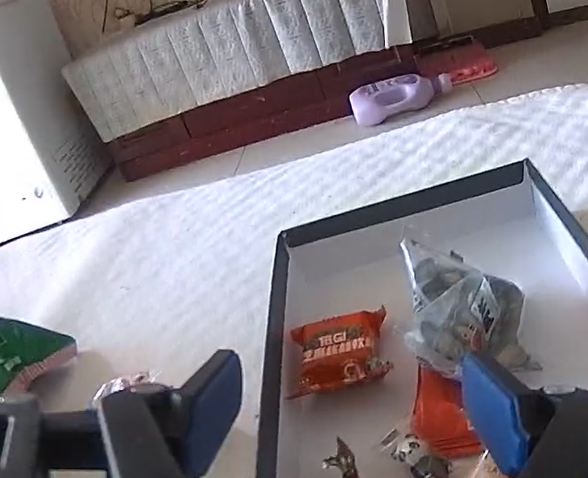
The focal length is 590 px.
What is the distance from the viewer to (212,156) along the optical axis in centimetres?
202.4

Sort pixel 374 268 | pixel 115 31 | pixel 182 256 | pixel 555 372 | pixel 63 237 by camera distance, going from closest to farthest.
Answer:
pixel 555 372 → pixel 374 268 → pixel 182 256 → pixel 63 237 → pixel 115 31

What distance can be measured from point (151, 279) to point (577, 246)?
335 mm

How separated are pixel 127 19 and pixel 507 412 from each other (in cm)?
232.9

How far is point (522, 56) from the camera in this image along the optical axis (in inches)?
75.79

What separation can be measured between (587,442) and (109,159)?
2.326 metres

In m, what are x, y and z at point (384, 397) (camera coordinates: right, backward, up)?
(0.043, -0.282, -0.077)

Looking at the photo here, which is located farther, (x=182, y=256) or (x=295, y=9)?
(x=295, y=9)

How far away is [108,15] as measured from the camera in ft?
7.022

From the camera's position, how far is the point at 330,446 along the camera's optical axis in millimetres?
269

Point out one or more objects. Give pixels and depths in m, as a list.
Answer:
- small twisted sweet [420, 459]: 0.228 m
- tray [274, 367]: 0.293 m
- orange packet [339, 351]: 0.293 m

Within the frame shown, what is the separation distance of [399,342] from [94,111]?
1899 mm

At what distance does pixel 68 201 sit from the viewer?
77.18 inches

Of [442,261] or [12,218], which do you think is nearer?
[442,261]

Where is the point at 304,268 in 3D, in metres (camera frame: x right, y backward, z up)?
(0.006, -0.390, -0.019)

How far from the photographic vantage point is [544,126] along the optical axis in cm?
46.1

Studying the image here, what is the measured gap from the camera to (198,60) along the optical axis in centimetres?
184.8

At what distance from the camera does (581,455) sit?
6.9cm
